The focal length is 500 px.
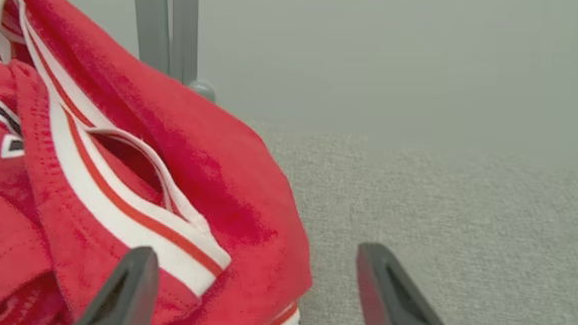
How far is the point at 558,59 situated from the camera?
2.026 ft

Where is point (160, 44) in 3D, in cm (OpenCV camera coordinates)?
(-16.2, -14.7, 63.2)

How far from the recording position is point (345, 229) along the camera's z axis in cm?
27.6

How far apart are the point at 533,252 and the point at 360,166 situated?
0.113 metres

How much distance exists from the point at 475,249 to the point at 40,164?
0.746 ft

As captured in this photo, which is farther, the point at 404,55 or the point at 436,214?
the point at 404,55

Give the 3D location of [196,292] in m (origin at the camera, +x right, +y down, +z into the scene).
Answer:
(-0.029, 0.040, 0.150)

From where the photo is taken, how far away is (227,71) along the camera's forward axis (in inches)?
25.61

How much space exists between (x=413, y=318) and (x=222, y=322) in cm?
8.6

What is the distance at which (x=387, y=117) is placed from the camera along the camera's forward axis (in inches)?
26.55

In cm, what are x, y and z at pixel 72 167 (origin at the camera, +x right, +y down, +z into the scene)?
(-7.4, 0.1, 16.5)

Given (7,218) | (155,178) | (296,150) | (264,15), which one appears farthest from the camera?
(264,15)

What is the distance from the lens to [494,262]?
277 millimetres

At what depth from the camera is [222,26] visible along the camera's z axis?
0.618 m

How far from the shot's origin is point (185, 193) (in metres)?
0.181

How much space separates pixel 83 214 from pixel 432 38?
53.5 centimetres

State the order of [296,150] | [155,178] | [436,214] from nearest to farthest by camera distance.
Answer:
1. [155,178]
2. [436,214]
3. [296,150]

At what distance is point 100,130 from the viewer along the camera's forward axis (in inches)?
7.08

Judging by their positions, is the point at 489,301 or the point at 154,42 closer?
the point at 489,301

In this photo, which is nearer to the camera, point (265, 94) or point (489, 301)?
point (489, 301)

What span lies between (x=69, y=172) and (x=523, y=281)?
233 mm

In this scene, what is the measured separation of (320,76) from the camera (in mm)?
646

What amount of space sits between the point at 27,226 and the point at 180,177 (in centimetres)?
5.5
